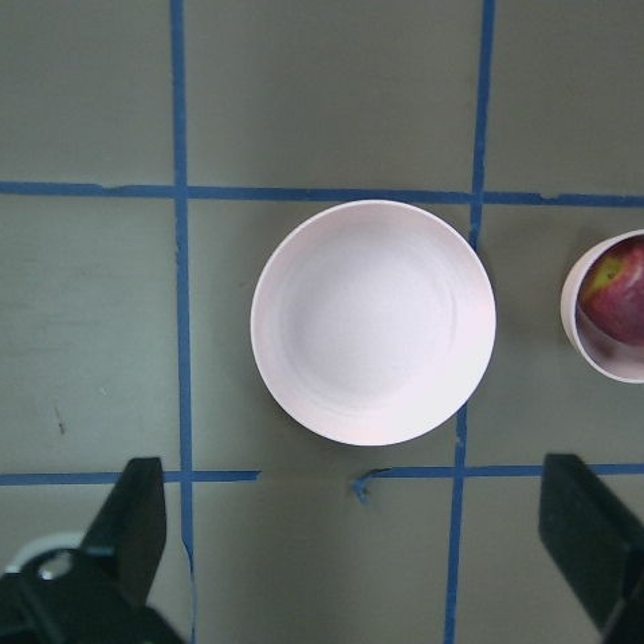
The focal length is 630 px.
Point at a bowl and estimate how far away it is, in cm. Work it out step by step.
Position in the image: (373, 305)
Edge pixels: (372, 200), (372, 444)
Span in the image = 444 - 200 = 244 px
Actual span ≈ 19.9 cm
Distance = focal length × actual span / span in the image = 630 × 19.9 / 244 = 51.4 cm
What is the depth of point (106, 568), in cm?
10.9
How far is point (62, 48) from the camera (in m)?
0.47
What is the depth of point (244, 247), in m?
0.51
